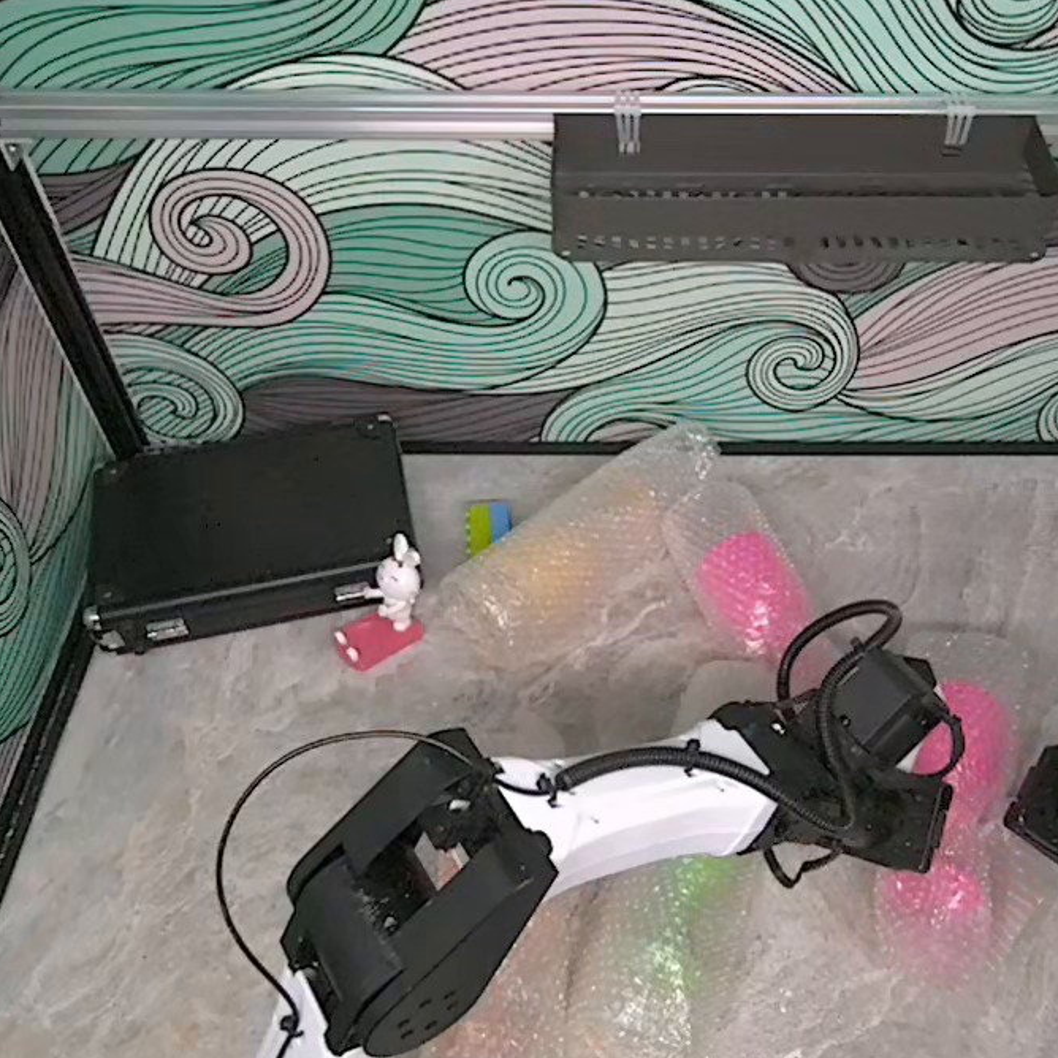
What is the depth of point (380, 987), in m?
0.51
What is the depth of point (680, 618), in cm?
109.3
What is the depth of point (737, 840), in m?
0.63
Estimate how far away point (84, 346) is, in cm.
114.0
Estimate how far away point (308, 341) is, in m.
1.15
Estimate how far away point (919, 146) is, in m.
0.97
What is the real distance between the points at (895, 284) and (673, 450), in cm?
27.3
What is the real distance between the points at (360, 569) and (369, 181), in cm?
34.9
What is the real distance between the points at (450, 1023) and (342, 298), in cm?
78.6
